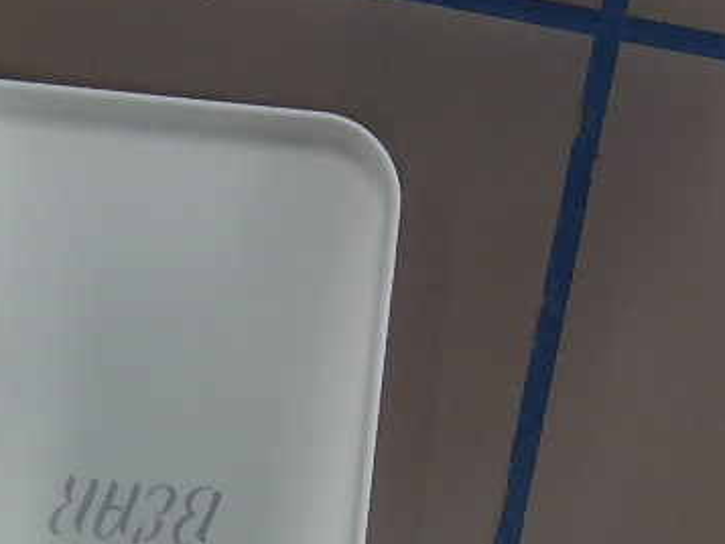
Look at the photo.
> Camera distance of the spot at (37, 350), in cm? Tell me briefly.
In camera coordinates, the spot at (37, 350) has a depth of 37.0 centimetres.
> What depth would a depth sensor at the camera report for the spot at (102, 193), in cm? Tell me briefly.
The spot at (102, 193) lies at roughly 37.3 centimetres from the camera.
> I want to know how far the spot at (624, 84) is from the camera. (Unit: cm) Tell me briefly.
The spot at (624, 84) has a depth from the camera of 37.4 centimetres.
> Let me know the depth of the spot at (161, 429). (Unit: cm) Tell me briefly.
The estimated depth of the spot at (161, 429) from the camera is 36.7 centimetres.
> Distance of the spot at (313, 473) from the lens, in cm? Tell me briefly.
The estimated depth of the spot at (313, 473) from the camera is 36.4 centimetres.
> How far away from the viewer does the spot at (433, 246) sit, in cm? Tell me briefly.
Along the camera's viewing axis, the spot at (433, 246) is 37.0 centimetres out.
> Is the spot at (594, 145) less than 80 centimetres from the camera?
yes
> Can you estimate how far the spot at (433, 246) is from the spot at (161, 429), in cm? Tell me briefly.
The Euclidean distance from the spot at (161, 429) to the spot at (433, 246) measures 12.9 centimetres.
